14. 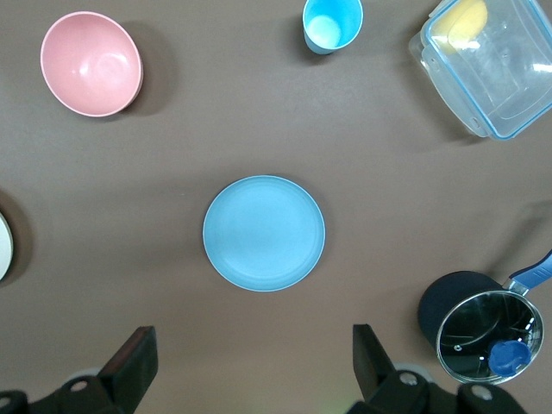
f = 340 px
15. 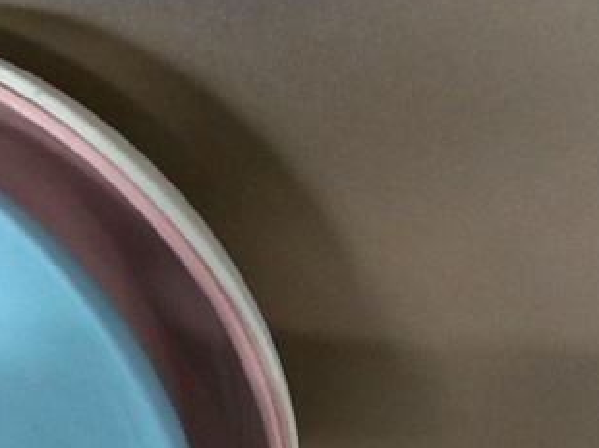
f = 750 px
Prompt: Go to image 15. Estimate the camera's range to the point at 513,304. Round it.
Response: I'd estimate 17 centimetres.

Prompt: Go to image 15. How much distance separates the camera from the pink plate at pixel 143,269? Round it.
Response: It's 17 centimetres away.

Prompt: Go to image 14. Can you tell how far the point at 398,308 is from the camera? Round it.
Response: The point at 398,308 sits about 61 centimetres away.

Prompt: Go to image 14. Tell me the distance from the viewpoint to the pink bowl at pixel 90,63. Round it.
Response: Somewhere near 50 centimetres.

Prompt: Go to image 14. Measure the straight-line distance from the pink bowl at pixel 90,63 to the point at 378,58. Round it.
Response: About 44 centimetres, straight-line.

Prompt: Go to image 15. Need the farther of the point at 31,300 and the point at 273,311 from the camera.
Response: The point at 273,311, by depth.

